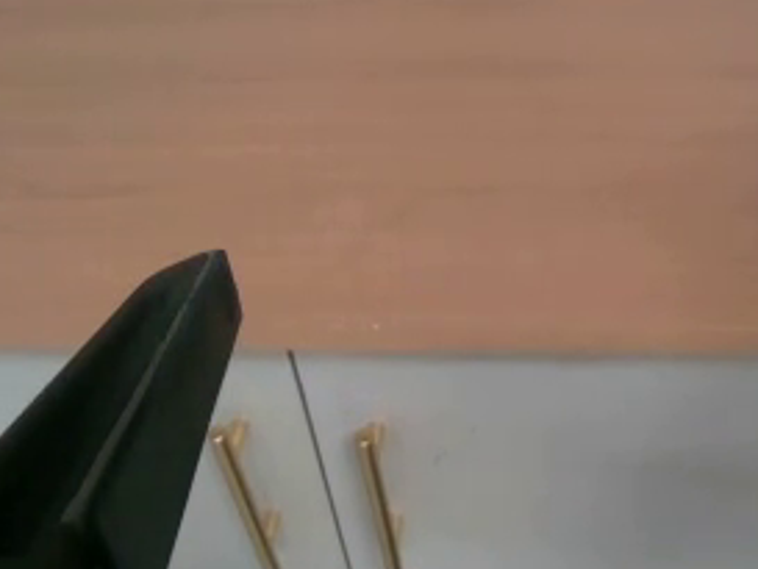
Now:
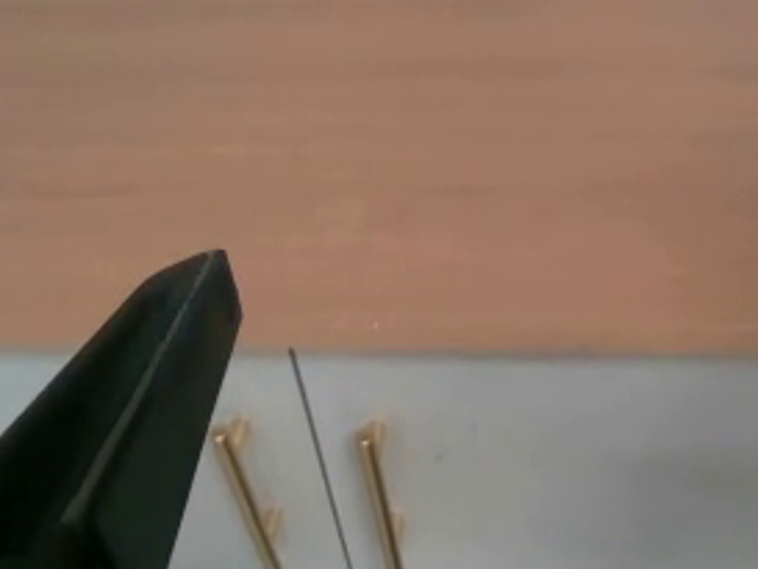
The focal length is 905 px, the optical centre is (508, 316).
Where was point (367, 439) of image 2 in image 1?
[366, 441]
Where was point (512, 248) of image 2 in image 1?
[511, 248]
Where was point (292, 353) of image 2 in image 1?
[291, 355]
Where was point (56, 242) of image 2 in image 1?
[55, 243]
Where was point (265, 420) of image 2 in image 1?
[264, 421]
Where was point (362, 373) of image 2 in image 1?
[361, 374]
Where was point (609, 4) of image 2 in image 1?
[608, 3]
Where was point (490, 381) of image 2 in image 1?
[489, 382]
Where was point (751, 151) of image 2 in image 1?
[750, 151]
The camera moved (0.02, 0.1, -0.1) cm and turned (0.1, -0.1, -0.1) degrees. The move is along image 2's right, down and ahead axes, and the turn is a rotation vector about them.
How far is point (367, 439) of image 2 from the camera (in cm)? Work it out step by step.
Same point in image 1: (366, 441)
Lens distortion: small
Without the rotation = (366, 441) rotated by (-0.1, 0.1, 0.1) degrees = (367, 442)
Parallax in y = 442 − 439 = 3 px, too small to triangulate
Depth by eye ≈ 50.4 cm
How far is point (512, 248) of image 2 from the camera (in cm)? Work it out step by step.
Same point in image 1: (511, 248)
Lens distortion: small
Without the rotation = (511, 248) rotated by (-0.1, 0.1, 0.1) degrees = (513, 250)
Parallax in y = 250 − 248 = 2 px, too small to triangulate
Depth by eye ≈ 49.0 cm
